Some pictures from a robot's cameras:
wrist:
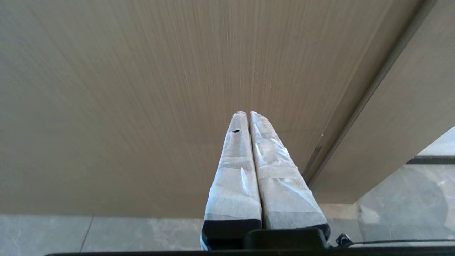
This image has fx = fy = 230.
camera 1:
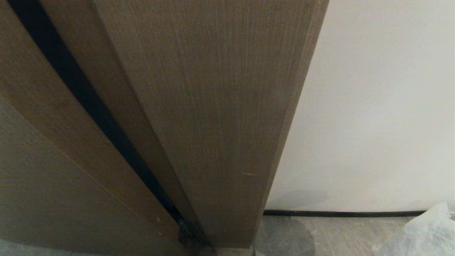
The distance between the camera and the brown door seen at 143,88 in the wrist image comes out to 29.5 centimeters.
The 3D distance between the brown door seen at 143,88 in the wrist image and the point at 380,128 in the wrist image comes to 40.7 centimeters.
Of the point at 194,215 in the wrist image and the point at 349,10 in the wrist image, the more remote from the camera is the point at 194,215 in the wrist image.
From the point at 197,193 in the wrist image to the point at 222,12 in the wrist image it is 46.7 centimeters.
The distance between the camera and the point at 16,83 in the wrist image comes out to 29.6 centimeters.
